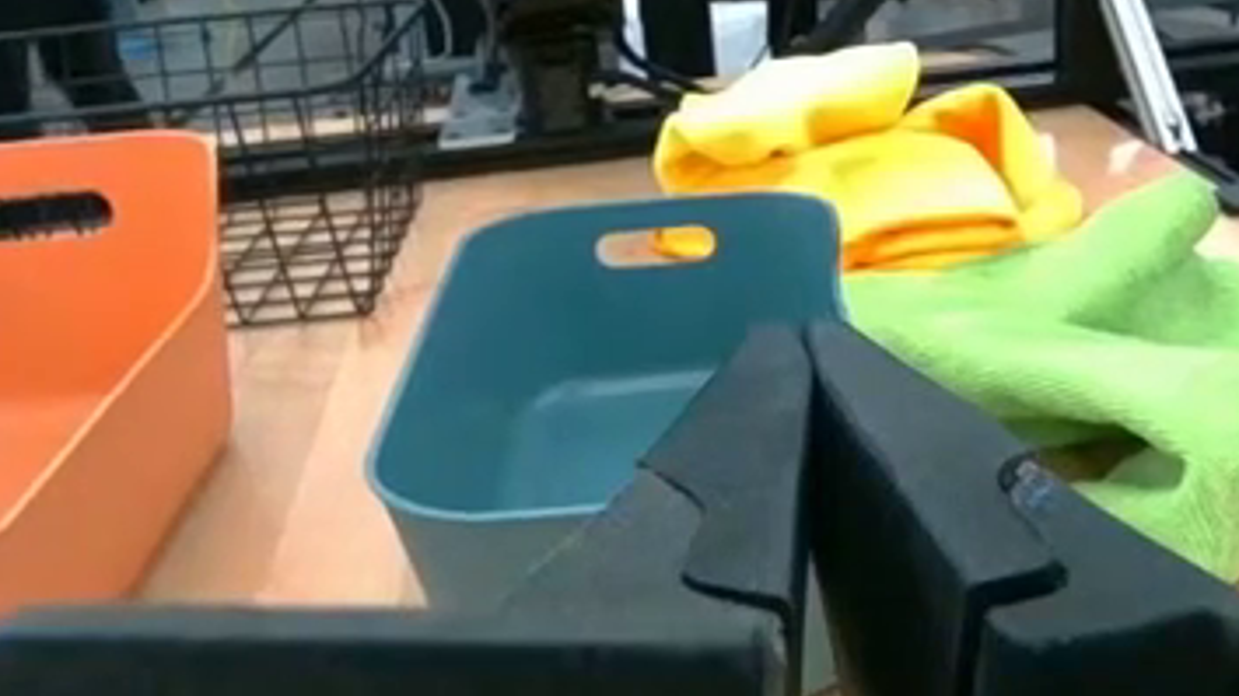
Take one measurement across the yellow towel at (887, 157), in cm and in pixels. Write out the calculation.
Physical size ~ 21.7 cm
Edges: (656, 157), (1051, 157)
Apparent size = 1051 - 656 = 395 px
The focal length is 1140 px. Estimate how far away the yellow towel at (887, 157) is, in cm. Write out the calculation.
Distance = focal length * physical size / apparent size = 1140 * 21.7 / 395 = 62.6 cm
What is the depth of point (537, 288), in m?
0.47
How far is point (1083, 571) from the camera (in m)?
0.06
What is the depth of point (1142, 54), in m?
0.75
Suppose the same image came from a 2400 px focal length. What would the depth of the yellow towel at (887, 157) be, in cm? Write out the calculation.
Distance = focal length * physical size / apparent size = 2400 * 21.7 / 395 = 131.8 cm
